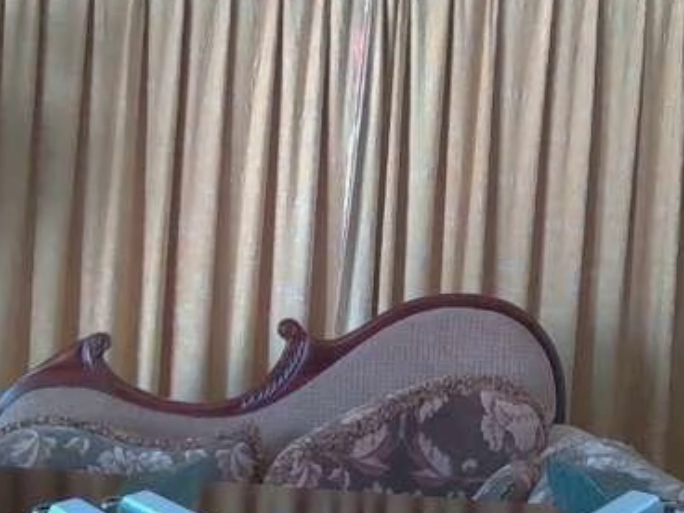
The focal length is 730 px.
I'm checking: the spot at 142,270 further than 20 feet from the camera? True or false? False.
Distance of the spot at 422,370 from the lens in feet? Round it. 7 feet.
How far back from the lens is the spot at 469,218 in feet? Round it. 9 feet.
